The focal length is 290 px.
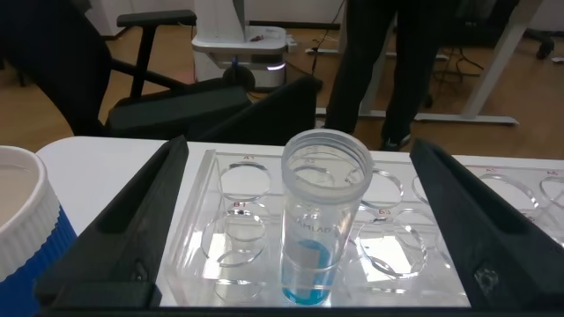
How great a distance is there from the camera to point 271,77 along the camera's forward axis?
1761 millimetres

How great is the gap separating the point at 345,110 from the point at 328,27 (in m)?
2.064

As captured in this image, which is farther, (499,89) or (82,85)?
(499,89)

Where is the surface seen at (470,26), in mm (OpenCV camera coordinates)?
(1697, -1147, 2472)

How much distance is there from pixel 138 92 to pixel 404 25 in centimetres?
96.1

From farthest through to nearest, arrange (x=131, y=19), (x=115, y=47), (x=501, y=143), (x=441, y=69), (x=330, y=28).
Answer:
(x=330, y=28) > (x=115, y=47) > (x=441, y=69) > (x=501, y=143) > (x=131, y=19)

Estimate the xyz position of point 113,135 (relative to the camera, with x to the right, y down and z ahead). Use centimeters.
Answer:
(-22.9, -3.1, 39.6)

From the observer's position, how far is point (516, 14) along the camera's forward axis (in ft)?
4.117

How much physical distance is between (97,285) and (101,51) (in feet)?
2.720

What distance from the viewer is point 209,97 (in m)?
0.466

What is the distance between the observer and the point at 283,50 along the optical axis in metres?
1.686

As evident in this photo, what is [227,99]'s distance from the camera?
463 millimetres

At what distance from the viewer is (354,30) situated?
105.1 centimetres

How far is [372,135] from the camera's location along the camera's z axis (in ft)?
4.922

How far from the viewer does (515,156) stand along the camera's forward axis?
139.4 cm

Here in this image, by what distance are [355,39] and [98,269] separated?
1148 mm

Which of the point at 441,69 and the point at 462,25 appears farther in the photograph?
the point at 462,25

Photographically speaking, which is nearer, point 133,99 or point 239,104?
point 239,104

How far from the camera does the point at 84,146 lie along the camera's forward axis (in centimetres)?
28.3

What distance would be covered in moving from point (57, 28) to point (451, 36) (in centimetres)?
292.3

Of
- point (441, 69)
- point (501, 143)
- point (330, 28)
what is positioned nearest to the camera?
point (501, 143)

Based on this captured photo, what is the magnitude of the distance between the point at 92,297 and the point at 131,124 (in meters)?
0.379

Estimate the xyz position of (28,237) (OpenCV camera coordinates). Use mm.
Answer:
(-102, 33, 116)
